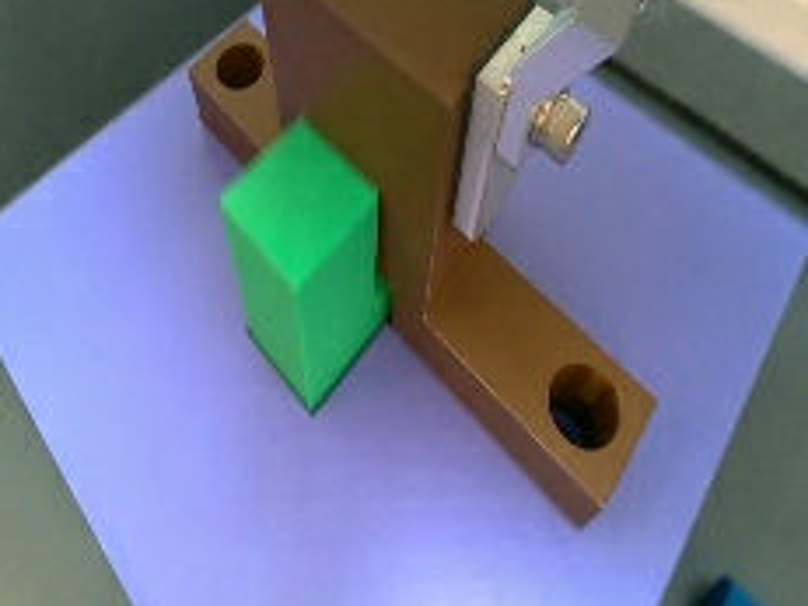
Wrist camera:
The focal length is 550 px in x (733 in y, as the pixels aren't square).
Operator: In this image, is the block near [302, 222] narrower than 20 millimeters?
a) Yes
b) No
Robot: b)
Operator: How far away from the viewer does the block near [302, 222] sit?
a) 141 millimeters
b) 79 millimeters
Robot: a)
